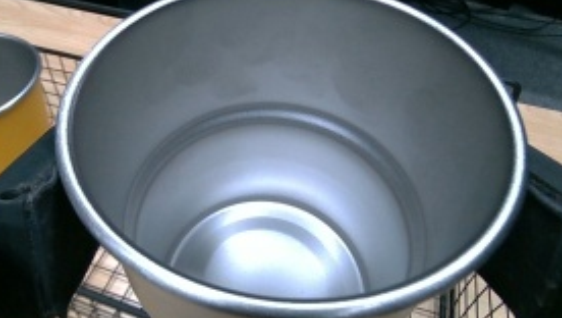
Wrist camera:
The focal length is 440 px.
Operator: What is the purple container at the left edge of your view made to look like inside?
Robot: It's yellow, not purple, with a grey metallic inside.
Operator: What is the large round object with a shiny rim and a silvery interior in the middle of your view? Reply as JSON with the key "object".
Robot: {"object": "metal cup"}
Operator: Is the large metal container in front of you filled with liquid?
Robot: No, the large metal container is empty.
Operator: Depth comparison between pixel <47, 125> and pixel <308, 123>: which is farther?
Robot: Pixel <47, 125>
